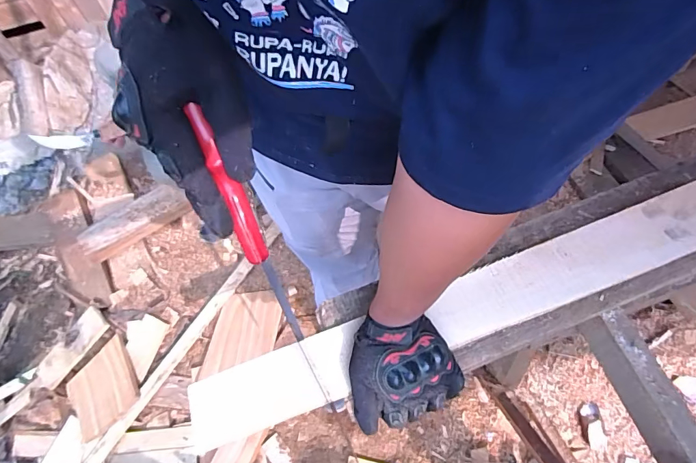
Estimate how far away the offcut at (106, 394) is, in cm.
123.3
